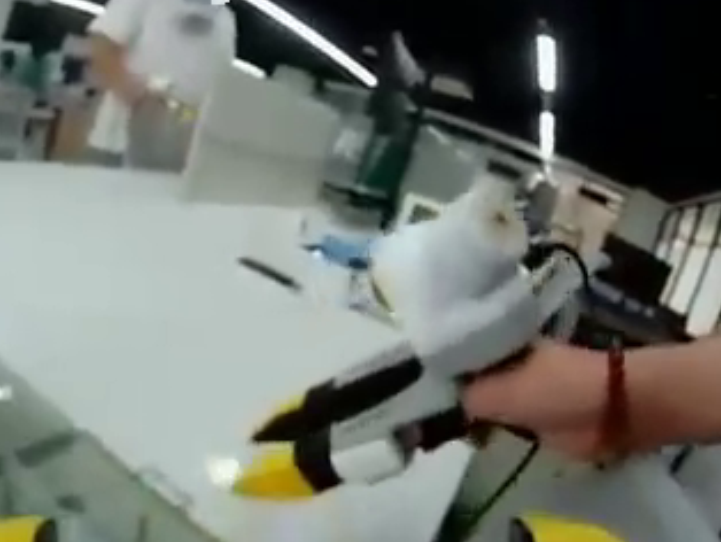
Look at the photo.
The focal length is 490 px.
What's the spatial distance between the spot at <536, 8> and the white shirt @ <171, 33>?
A) 11.37 m
B) 3.30 m
C) 1.78 m
D) 6.13 m
B) 3.30 m
Is the spot at <676, 200> nearer the camera than the white shirt @ <171, 33>, or is it the reverse?
A) the spot at <676, 200>
B) the white shirt @ <171, 33>
B) the white shirt @ <171, 33>
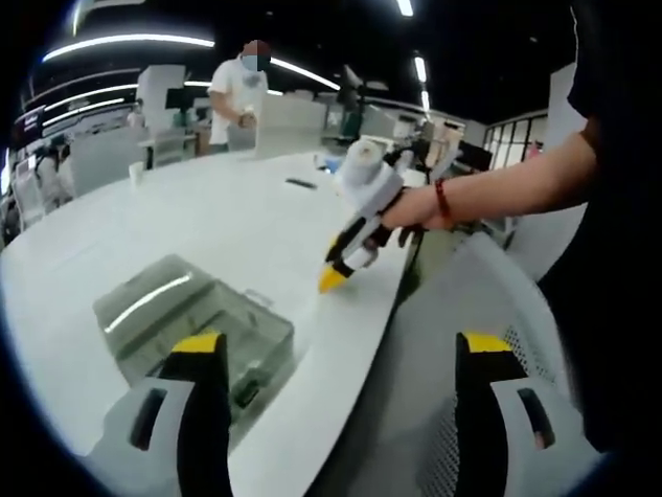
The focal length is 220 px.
What's the spatial distance between the spot at <290, 141> and the counter @ <215, 228>?
A) 1.01 m
B) 2.14 m
A) 1.01 m
Is the spot at <502, 206> nearer the camera than the counter @ <215, 228>, or is it the reverse?
A) the spot at <502, 206>
B) the counter @ <215, 228>
A) the spot at <502, 206>
